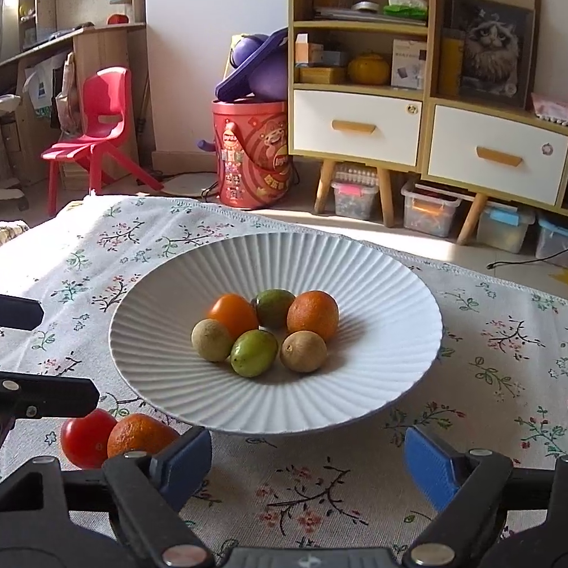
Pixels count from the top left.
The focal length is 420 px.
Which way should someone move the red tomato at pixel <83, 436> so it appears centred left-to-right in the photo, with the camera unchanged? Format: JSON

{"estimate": "right"}

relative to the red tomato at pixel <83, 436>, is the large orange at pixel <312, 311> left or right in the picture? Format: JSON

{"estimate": "right"}

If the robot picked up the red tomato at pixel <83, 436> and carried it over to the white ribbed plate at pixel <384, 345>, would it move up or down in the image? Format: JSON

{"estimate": "up"}

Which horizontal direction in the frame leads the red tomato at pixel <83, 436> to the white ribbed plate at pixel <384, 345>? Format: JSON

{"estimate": "right"}

